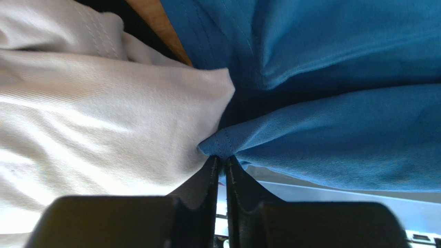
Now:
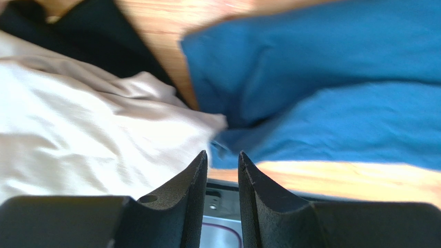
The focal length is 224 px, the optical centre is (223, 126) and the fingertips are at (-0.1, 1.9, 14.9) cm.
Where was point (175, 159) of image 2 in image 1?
[145, 157]
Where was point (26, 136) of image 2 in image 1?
out of view
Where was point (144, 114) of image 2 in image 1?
[51, 84]
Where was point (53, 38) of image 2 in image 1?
out of view
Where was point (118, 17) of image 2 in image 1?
out of view
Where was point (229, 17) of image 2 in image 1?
out of view
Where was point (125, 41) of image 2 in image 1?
out of view
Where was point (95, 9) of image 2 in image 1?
out of view
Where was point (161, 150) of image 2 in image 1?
[114, 143]
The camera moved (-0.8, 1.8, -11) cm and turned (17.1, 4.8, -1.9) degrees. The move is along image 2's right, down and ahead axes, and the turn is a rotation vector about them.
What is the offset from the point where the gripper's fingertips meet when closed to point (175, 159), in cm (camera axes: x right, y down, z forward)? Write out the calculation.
In image 1: (145, 157)
Lens distortion: small
Corrected for the turn = (145, 157) rotated by (-17.1, -4.8, 1.9) degrees = (112, 230)
Shift in y = 230 - 159 = 71 px
Pixels from centre = 230 - 126 = 104 px
Depth = (focal length · move down - pixels from centre · move ahead) / shift = (224 · 1.8 - 104 · (-11)) / 71 = (403.2 - (-1144)) / 71 = 1547.2 / 71 = 21.8 cm
Right of the camera = (x - centre x) · depth / focal length = (175 - 223) · 21.8 / 224 = -4.7 cm
Down from the camera = (y - centre y) · depth / focal length = (159 - 126) · 21.8 / 224 = 3.2 cm
From the fingertips = (right, down, depth) - fingertips = (-4.7, 3.2, 21.8) - (-0.1, 1.9, 14.9) = (-4.6, 1.3, 6.9) cm
Would closing now pinch that exact spot? no
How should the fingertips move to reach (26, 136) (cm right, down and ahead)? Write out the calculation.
In image 1: out of view, so can't triangulate
Depth by eye ≈ 19.1 cm
Right of the camera ≈ -17.0 cm
Down from the camera ≈ 0.9 cm
From the fingertips = (right, down, depth) - fingertips = (-17.0, 0.9, 19.1) - (-0.1, 1.9, 14.9) = (-16.9, -1.0, 4.2) cm
Would closing now pinch that exact spot? no
